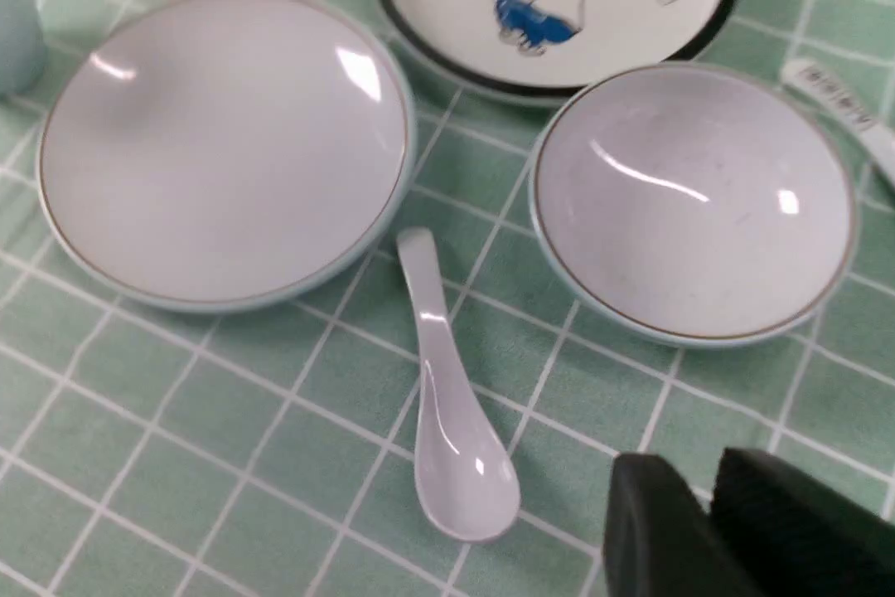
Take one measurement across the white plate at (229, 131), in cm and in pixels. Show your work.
Actual size ≈ 18.0 cm
Edge pixels: (41, 155), (413, 155)
Size in the image = 413 − 41 = 372 px
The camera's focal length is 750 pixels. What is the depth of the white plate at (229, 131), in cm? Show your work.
Depth = focal length × actual size ÷ size in the image = 750 × 18.0 ÷ 372 = 36.3 cm
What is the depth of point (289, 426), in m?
0.33
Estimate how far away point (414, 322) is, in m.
0.34
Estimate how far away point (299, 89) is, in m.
0.39
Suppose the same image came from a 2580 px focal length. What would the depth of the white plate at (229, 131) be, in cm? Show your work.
Depth = focal length × actual size ÷ size in the image = 2580 × 18.0 ÷ 372 = 124.8 cm
